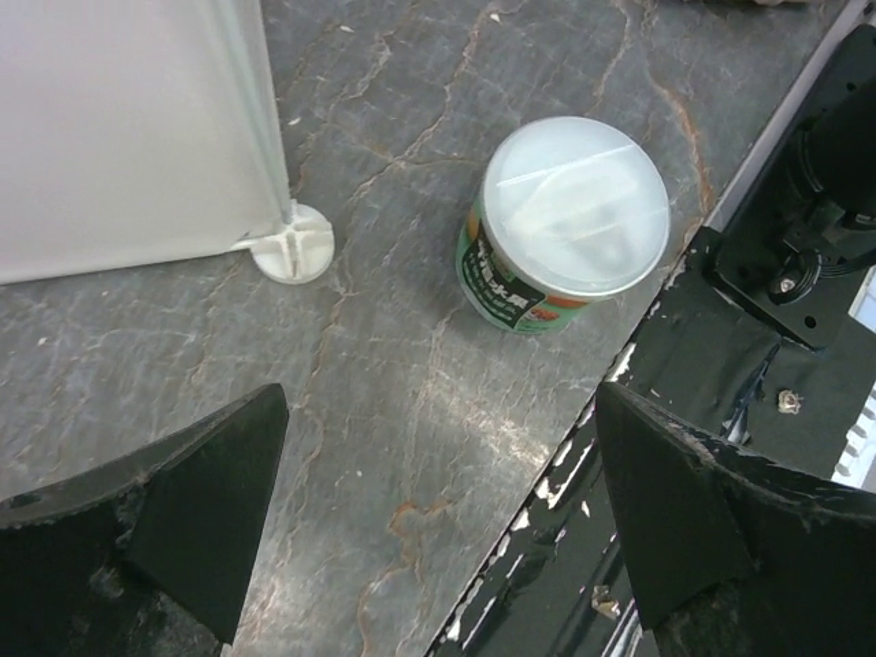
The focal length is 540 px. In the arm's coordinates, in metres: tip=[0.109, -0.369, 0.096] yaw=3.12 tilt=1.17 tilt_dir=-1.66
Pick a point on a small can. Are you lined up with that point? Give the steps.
Small can: pixel (567, 225)
Spot straight below the gripper: (411, 426)
Error right in the image ≈ 0.045 m
Error up in the image ≈ 0.060 m
Image right, in the arm's axes = (cos(yaw), sin(yaw)) = (cos(3.12), sin(3.12)) = (-1.000, 0.022)
Image up, in the arm's axes = (-sin(yaw), cos(yaw)) = (-0.022, -1.000)
Move = error right × image right + error up × image up = 0.045 × (-1.000, 0.022) + 0.060 × (-0.022, -1.000) = (-0.046, -0.059) m
Target = tip + move = (0.109, -0.369) + (-0.046, -0.059) = (0.063, -0.428) m
Distance to move = √((-0.046)² + (-0.059)²) = 0.075 m
Lined up (within 0.02 m)? 0.075 ≥ 0.02, so no
